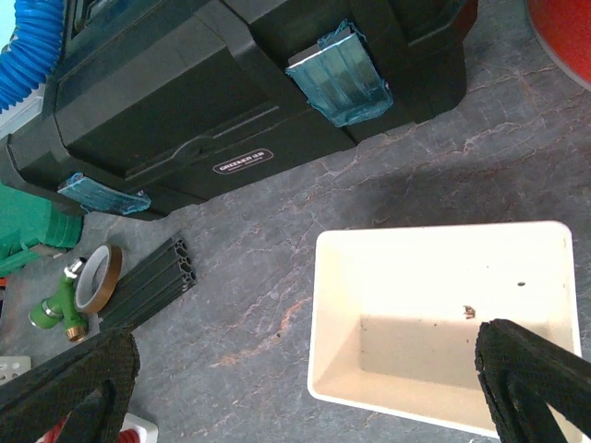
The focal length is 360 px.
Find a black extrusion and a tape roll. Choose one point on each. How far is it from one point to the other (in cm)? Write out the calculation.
Black extrusion: pixel (162, 277), depth ≈ 40.0 cm
Tape roll: pixel (90, 300), depth ≈ 43.1 cm
Gap in the image plane ≈ 10.5 cm
Depth gap = 43.1 - 40.0 = 3.1 cm
Total distance = √(gap in the image plane² + depth gap²) = √(10.5² + 3.1²) = 10.9 cm
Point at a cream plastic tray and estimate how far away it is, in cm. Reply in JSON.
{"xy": [394, 336], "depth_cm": 27.3}
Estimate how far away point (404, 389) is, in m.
0.240
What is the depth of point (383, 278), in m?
0.287
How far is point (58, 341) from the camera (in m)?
0.511
